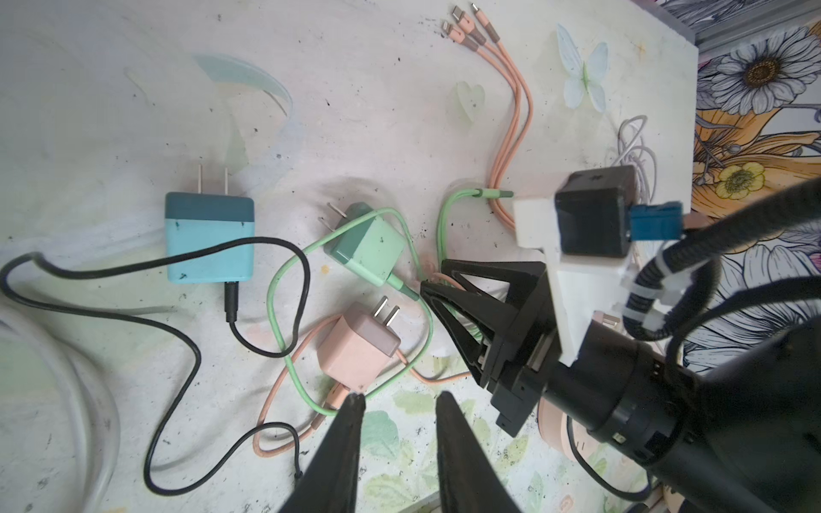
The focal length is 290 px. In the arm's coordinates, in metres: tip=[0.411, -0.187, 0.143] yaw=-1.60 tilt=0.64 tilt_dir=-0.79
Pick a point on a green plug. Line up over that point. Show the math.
Green plug: at (369, 246)
Spot straight below the gripper: (314, 319)
Error right in the image: about 0.032 m
Error up in the image: about 0.049 m
Image right, in the arm's axes = (cos(yaw), sin(yaw)) = (cos(-1.60), sin(-1.60)) = (-0.029, -1.000)
Image up, in the arm's axes = (-sin(yaw), cos(yaw)) = (1.000, -0.029)
Move = error right * image right + error up * image up = 0.032 * (-0.029, -1.000) + 0.049 * (1.000, -0.029) = (0.048, -0.033) m
New position = tip + move = (0.411, -0.187) + (0.048, -0.033) = (0.459, -0.220) m
Length of the move = sqrt(0.048^2 + (-0.033)^2) = 0.058 m
Lined up to begin with (within 0.02 m)? 0.058 >= 0.02, so no
